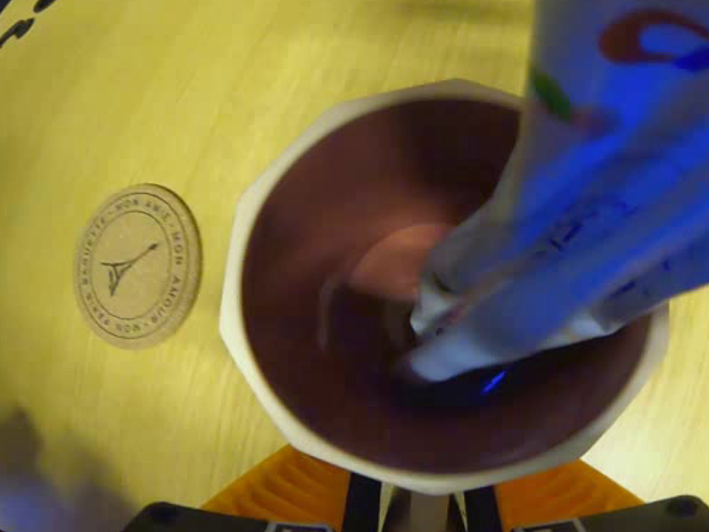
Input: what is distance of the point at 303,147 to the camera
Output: About 74 millimeters.
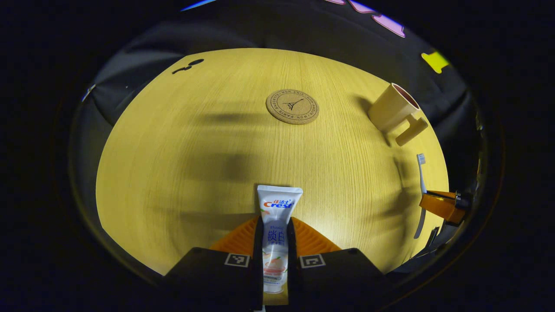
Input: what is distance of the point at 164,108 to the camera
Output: About 192 millimeters.
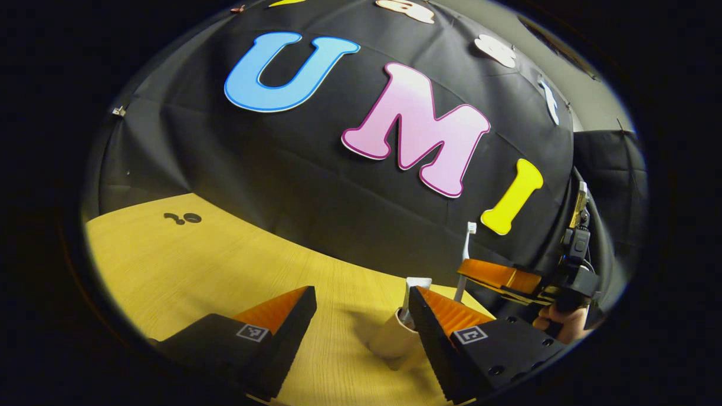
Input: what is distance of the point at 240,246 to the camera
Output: About 389 millimeters.
